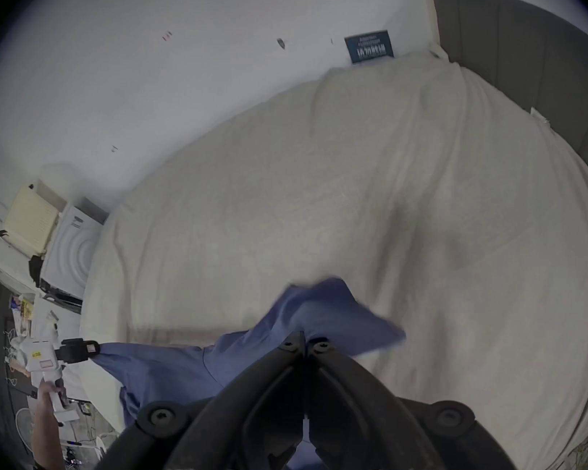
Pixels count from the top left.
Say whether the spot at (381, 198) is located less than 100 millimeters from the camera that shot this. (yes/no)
no
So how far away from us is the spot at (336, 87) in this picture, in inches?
~20.1 inches
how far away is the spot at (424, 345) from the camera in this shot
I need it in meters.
~0.173 meters
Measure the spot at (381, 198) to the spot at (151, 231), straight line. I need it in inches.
~24.9 inches
